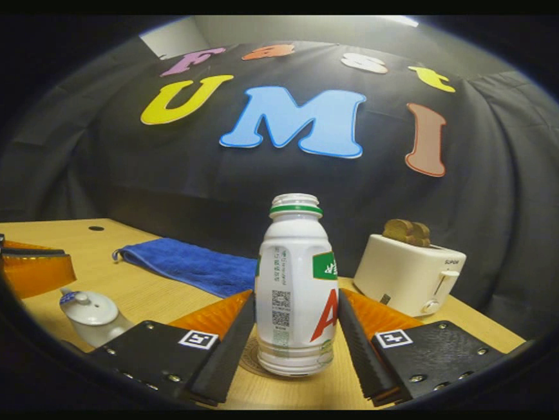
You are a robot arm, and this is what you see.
For the point at (x=196, y=294) versus the point at (x=317, y=260), the deeper object is the point at (x=196, y=294).
As the crow flies, the point at (x=109, y=290) to the point at (x=317, y=260) is 290 mm.
The point at (x=109, y=290) sits 203 mm from the camera.
Depth-wise, of the point at (x=309, y=212) and the point at (x=274, y=162), the nearer is the point at (x=309, y=212).
Between the point at (x=320, y=140) and the point at (x=274, y=162), the distance is 134 mm.
A string stretched from the point at (x=309, y=212) to the point at (x=196, y=294) would measure 238 mm.
